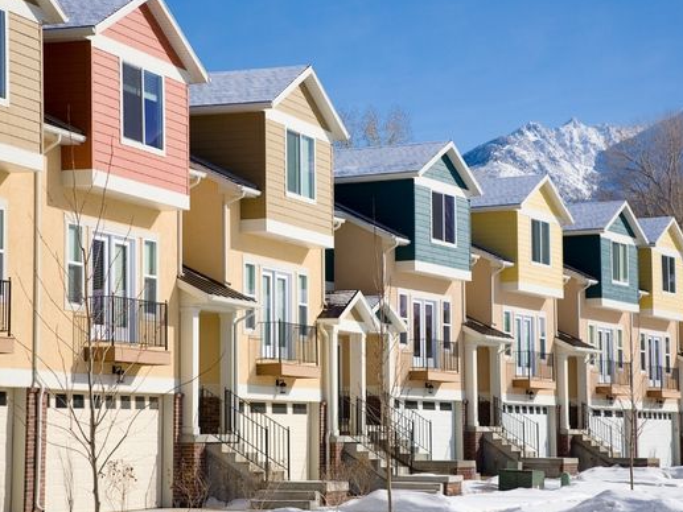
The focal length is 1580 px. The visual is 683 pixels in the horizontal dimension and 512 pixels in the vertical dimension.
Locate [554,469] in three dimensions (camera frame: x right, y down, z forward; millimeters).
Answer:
(6429, 6449, 47820)

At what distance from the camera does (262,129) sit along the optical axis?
36581mm

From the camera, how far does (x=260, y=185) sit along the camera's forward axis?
3630cm

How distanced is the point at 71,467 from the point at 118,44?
8.17 m

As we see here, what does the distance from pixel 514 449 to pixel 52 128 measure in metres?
24.0

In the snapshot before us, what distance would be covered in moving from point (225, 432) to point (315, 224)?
20.4 ft

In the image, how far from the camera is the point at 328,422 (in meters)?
39.5

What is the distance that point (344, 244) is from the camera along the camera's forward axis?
43.6m

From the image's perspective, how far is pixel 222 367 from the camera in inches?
1395

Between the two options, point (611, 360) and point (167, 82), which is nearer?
point (167, 82)

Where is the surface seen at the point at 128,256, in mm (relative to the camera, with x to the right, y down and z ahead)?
(-4255, 13, 31722)

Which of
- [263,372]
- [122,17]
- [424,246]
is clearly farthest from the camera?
[424,246]

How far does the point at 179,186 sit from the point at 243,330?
16.8ft

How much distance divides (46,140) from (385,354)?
1655 centimetres

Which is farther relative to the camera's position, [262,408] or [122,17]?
[262,408]

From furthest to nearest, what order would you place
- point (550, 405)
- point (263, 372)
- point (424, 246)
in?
point (550, 405), point (424, 246), point (263, 372)

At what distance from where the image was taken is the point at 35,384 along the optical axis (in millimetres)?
28324

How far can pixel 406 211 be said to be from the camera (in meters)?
44.2

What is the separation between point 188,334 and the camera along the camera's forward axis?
33.4 m

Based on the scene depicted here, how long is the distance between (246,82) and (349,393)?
912 centimetres

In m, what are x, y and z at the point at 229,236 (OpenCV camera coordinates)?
(-2.53, -0.43, 35.74)

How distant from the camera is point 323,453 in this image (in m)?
39.2

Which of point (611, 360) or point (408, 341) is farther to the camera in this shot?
point (611, 360)
